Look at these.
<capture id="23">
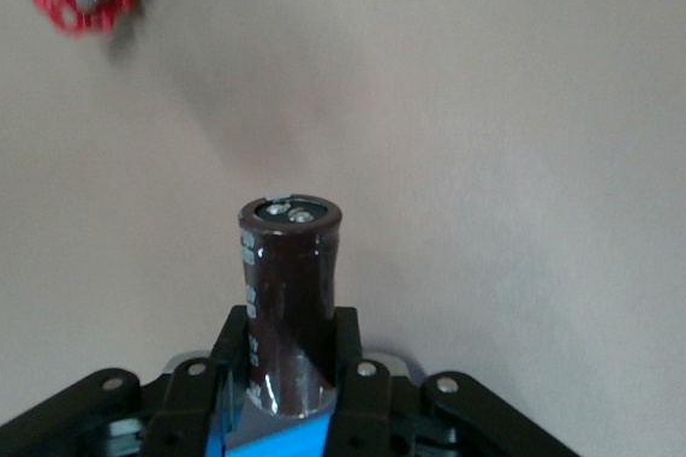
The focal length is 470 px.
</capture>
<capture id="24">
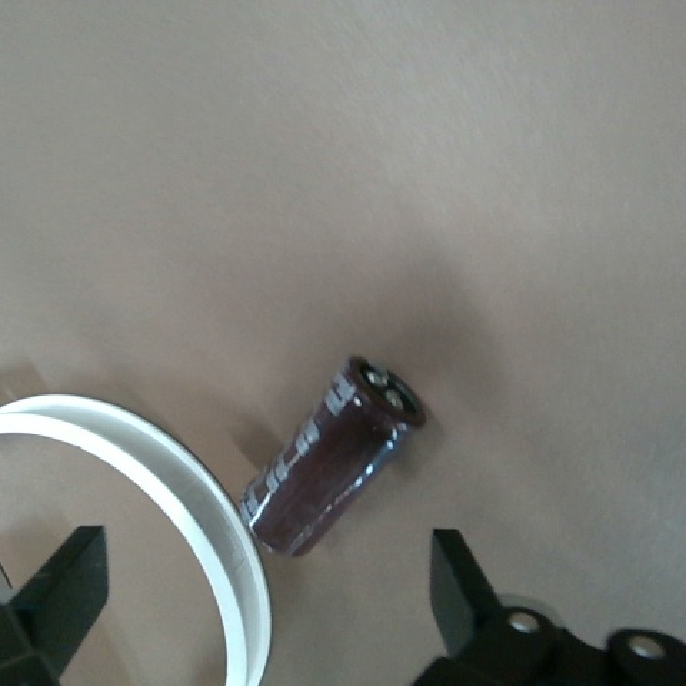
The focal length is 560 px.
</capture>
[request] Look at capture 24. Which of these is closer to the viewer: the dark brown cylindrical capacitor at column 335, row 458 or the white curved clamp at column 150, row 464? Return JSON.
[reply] {"value": "dark brown cylindrical capacitor"}
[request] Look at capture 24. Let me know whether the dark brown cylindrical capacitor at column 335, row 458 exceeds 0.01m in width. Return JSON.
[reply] {"value": true}
